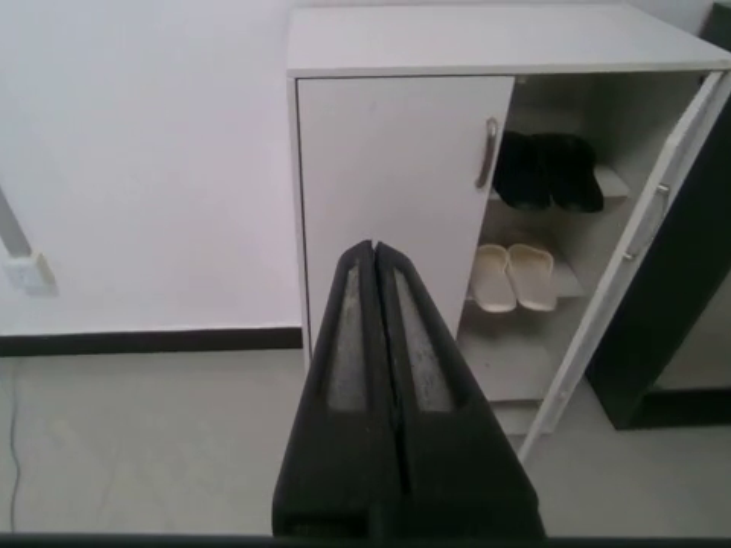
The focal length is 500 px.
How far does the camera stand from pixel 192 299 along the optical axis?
42.19 inches

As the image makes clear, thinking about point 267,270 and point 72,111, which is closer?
point 72,111

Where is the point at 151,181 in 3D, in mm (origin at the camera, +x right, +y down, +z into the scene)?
(-389, -167, 884)

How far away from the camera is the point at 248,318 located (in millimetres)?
1128

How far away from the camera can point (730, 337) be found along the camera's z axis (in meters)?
0.91

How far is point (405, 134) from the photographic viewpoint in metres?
0.58

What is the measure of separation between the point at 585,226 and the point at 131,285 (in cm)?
89.7

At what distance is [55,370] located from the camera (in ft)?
3.64

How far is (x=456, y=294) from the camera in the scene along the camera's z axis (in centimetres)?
76.4

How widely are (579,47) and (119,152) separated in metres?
0.72

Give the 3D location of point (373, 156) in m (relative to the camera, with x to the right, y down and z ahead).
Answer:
(0.009, -0.139, 0.591)

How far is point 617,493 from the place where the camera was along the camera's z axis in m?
1.00

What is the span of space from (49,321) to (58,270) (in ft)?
0.54

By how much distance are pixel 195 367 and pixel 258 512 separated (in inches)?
14.59

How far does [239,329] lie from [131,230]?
0.33m

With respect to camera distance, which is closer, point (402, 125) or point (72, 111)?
point (402, 125)

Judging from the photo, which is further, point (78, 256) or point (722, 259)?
point (78, 256)

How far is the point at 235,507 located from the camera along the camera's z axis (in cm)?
92.5

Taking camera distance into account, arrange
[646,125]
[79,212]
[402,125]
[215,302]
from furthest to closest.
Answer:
[215,302] > [79,212] > [646,125] > [402,125]

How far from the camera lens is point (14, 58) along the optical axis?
2.392ft

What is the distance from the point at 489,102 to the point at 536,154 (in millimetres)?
258

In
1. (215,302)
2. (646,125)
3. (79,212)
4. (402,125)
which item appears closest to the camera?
(402,125)

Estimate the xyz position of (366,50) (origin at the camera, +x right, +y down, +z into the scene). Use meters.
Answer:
(0.000, -0.250, 0.564)
